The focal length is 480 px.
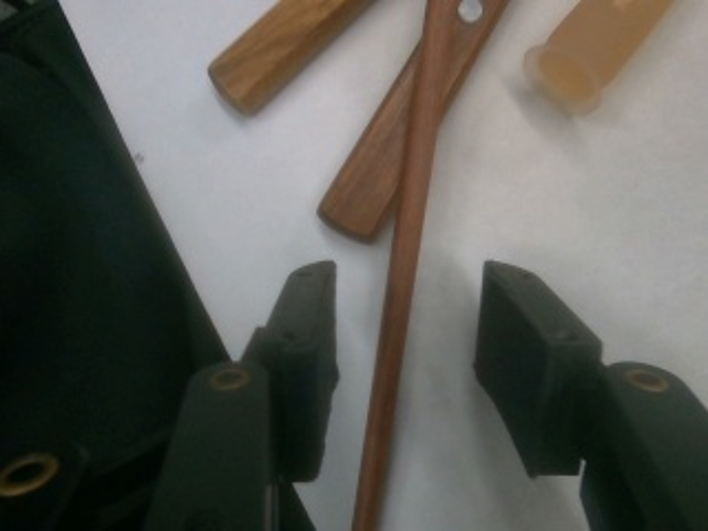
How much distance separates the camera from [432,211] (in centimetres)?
12.4

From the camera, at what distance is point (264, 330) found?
77 millimetres

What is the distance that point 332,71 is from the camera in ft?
0.44

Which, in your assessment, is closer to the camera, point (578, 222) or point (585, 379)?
point (585, 379)

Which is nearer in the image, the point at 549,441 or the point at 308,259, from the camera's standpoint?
the point at 549,441

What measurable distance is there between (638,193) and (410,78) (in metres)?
0.06

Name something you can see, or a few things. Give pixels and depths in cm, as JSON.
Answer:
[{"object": "thin wooden stick", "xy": [399, 321], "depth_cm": 11.2}]

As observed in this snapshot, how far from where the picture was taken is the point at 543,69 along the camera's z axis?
11.2 cm

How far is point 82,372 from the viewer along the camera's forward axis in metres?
0.17

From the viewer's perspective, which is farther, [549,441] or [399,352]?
[399,352]

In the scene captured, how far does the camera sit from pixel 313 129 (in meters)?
0.13

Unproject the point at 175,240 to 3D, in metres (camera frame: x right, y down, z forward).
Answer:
(-0.050, -0.007, 0.136)

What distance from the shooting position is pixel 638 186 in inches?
4.54

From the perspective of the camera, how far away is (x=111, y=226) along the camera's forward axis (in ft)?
0.61

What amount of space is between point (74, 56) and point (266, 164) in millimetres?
143

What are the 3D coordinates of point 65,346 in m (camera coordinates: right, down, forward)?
(-0.103, 0.029, 0.173)

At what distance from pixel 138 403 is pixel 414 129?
137mm

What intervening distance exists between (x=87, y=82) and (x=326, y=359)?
193 millimetres
